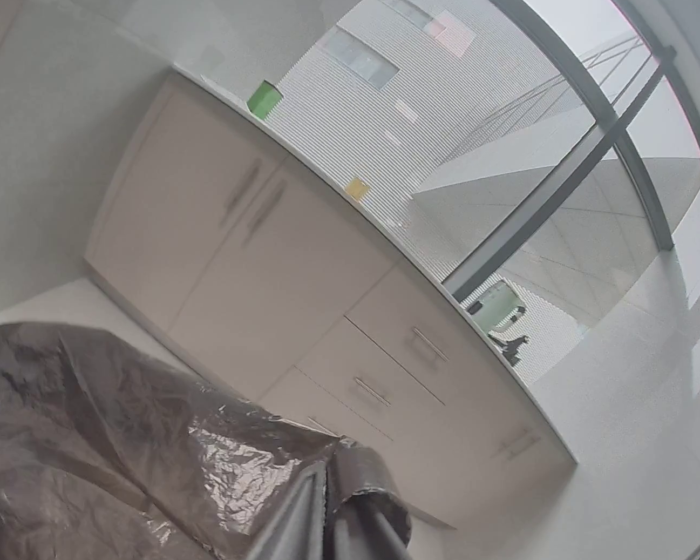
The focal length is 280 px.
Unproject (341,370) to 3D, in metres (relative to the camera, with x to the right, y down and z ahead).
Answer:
(-0.022, 0.265, 0.791)

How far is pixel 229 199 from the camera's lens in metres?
0.67

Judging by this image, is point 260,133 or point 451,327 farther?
point 451,327

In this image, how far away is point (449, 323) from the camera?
74.6cm

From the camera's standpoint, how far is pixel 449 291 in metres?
1.19

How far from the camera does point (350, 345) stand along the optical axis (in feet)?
2.52

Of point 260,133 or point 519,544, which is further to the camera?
point 519,544

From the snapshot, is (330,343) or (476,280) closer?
(330,343)

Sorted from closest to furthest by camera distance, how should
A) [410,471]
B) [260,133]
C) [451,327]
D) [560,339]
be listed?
[260,133] < [451,327] < [410,471] < [560,339]

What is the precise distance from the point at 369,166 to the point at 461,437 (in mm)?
1202

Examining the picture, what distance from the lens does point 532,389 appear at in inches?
54.82

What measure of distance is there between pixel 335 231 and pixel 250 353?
44.0 centimetres

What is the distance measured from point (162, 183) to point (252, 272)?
359 mm

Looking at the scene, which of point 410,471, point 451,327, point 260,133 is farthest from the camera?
point 410,471

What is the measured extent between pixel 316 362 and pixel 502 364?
56.8 cm

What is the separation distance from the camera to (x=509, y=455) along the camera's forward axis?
87.7 cm

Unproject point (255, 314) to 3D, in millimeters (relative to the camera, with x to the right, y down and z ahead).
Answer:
(-265, 91, 753)

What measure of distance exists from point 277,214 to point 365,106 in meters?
0.89

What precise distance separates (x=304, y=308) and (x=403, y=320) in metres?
0.27

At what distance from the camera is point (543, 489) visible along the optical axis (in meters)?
0.90

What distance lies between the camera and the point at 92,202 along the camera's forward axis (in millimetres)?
626

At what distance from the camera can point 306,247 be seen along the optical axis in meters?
0.70

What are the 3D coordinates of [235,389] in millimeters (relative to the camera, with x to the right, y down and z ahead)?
(-381, 355, 830)
